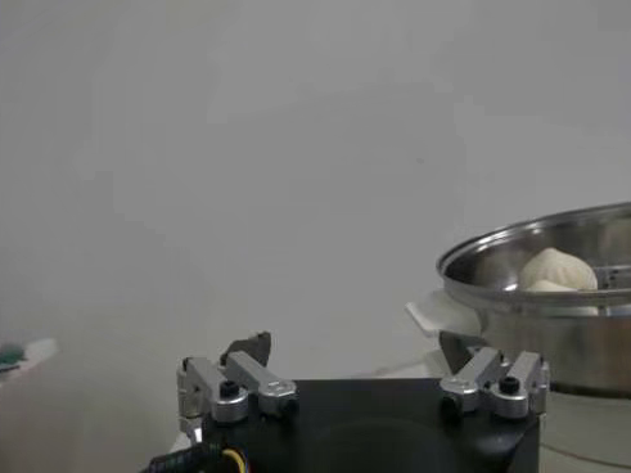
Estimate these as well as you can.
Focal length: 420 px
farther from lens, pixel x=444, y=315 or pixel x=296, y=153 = pixel x=296, y=153
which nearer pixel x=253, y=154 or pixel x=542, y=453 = pixel x=542, y=453
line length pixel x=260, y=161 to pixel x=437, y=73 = 0.302 meters
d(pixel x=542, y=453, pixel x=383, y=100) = 0.501 meters
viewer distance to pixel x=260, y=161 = 0.655 meters
